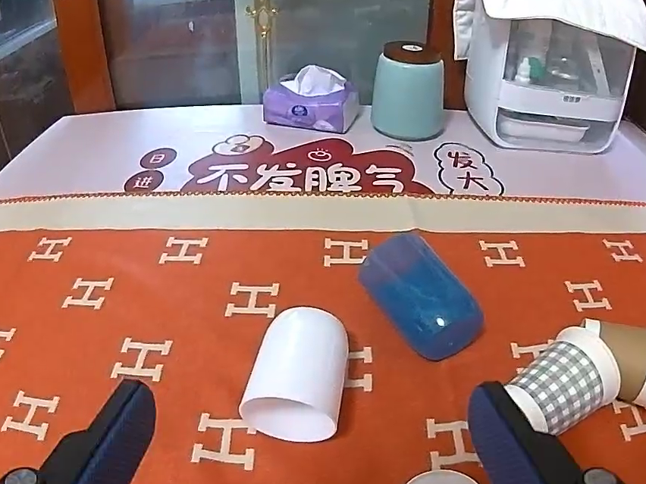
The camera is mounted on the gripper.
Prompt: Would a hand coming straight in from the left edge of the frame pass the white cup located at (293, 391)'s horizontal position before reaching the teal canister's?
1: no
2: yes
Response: 2

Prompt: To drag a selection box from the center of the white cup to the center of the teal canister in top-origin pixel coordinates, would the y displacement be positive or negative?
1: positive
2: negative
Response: 2

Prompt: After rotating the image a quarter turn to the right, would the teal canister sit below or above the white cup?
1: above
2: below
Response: 2

